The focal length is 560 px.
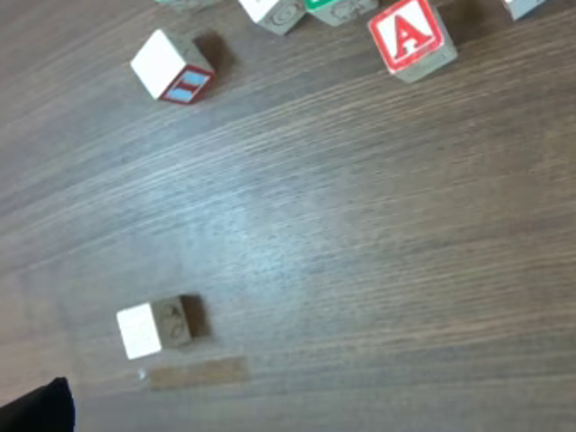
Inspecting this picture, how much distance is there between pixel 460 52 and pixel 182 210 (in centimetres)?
19.8

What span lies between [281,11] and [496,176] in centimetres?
14.5

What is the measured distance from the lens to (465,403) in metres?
0.282

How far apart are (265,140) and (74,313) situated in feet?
0.667

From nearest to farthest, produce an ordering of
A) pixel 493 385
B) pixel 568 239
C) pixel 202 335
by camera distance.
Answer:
pixel 568 239, pixel 493 385, pixel 202 335

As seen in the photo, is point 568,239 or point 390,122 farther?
point 390,122

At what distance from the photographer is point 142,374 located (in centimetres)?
39.1

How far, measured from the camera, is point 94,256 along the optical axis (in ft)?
1.335

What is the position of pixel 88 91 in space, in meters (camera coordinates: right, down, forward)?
(-0.139, -0.088, 0.402)

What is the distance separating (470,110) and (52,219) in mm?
312

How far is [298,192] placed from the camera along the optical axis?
1.063 ft

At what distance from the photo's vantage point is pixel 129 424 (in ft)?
1.311

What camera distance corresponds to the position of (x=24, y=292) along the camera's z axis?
0.446m

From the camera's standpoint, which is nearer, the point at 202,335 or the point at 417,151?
the point at 417,151

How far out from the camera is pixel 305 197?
32.2cm

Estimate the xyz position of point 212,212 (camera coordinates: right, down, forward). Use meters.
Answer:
(-0.046, -0.002, 0.355)

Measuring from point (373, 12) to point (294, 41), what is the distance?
1.95 inches

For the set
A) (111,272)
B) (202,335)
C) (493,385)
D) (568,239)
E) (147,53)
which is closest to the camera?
(568,239)

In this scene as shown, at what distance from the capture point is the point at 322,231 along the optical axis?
0.318 m

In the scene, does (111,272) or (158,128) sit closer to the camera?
(158,128)

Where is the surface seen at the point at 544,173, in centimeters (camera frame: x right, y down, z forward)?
(12.4, -2.1, 25.8)

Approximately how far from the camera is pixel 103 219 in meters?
0.401

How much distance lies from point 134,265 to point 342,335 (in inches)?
6.22
